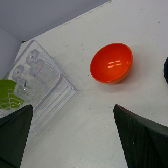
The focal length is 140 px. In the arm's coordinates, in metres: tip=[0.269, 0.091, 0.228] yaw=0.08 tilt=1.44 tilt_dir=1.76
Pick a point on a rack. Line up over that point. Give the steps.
Rack: at (61, 95)
Spot straight below the gripper: (135, 133)
Error right in the image ≈ -0.221 m
Error up in the image ≈ 0.156 m
Image right, in the arm's axes = (cos(yaw), sin(yaw)) = (cos(0.08), sin(0.08)) = (0.997, 0.080)
Image up, in the arm's axes = (-sin(yaw), cos(yaw)) = (-0.080, 0.997)
Move = error right · image right + error up · image up = -0.221 · (0.997, 0.080) + 0.156 · (-0.080, 0.997) = (-0.233, 0.138) m
Target = tip + move = (0.269, 0.091) + (-0.233, 0.138) = (0.036, 0.229) m
Length of the move = √((-0.233)² + 0.138²) = 0.271 m
Lined up to begin with (within 0.02 m)? 0.271 ≥ 0.02, so no
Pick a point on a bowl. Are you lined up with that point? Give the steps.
Bowl: at (111, 64)
Spot straight below the gripper: (135, 133)
Error right in the image ≈ -0.017 m
Error up in the image ≈ 0.181 m
Image right, in the arm's axes = (cos(yaw), sin(yaw)) = (cos(0.08), sin(0.08)) = (0.997, 0.080)
Image up, in the arm's axes = (-sin(yaw), cos(yaw)) = (-0.080, 0.997)
Move = error right · image right + error up · image up = -0.017 · (0.997, 0.080) + 0.181 · (-0.080, 0.997) = (-0.031, 0.179) m
Target = tip + move = (0.269, 0.091) + (-0.031, 0.179) = (0.238, 0.270) m
Length of the move = √((-0.031)² + 0.179²) = 0.182 m
Lined up (within 0.02 m)? 0.182 ≥ 0.02, so no
